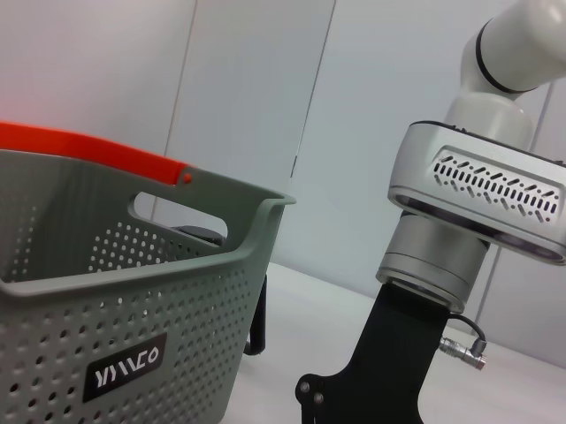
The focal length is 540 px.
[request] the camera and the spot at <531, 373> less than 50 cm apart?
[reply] no
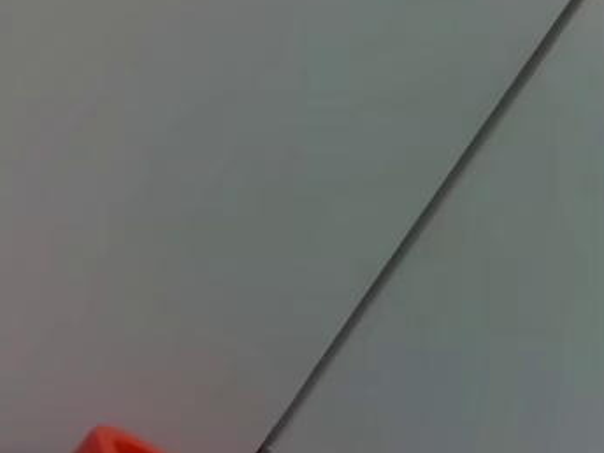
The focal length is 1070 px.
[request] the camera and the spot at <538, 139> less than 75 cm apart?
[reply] yes
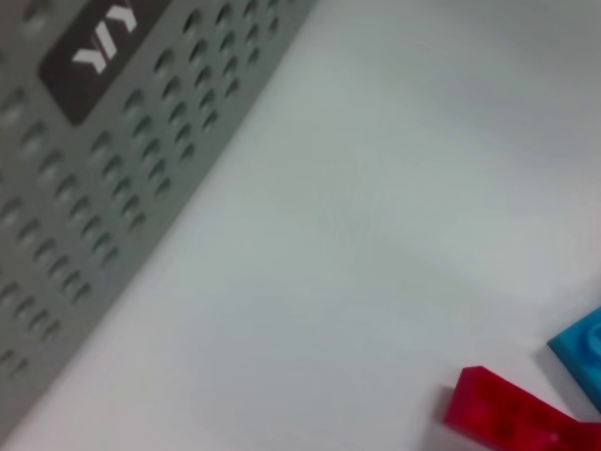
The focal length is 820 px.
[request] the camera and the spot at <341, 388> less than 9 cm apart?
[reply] no
